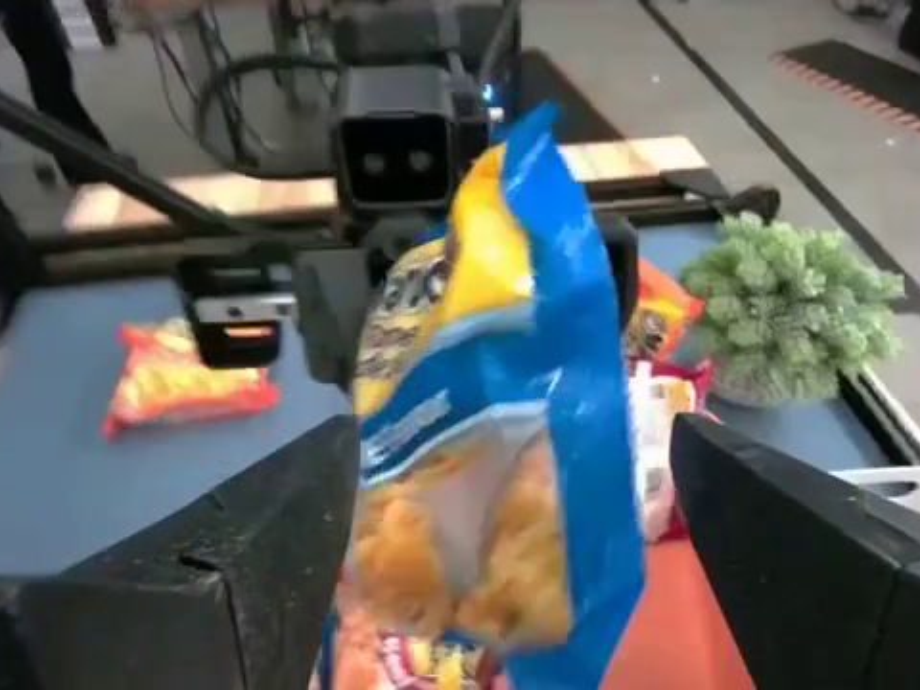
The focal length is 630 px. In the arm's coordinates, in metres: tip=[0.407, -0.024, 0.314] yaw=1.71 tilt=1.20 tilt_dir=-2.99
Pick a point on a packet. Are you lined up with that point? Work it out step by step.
Packet: at (495, 460)
Going straight down, the gripper lands at: (530, 447)
Offset right in the picture ≈ -0.006 m
Offset up in the picture ≈ -0.001 m
Picture right, in the arm's axes = (cos(yaw), sin(yaw)) = (cos(1.71), sin(1.71)) = (-0.139, 0.990)
Picture up, in the arm's axes = (-sin(yaw), cos(yaw)) = (-0.990, -0.139)
Move = offset right × picture right + offset up × picture up = -0.006 × (-0.139, 0.990) + (-0.001) × (-0.990, -0.139) = (0.002, -0.006) m
Target = tip + move = (0.407, -0.024) + (0.002, -0.006) = (0.409, -0.030) m
Distance to move = √(0.002² + (-0.006)²) = 0.006 m
Lined up (within 0.02 m)? 0.006 < 0.02, so yes
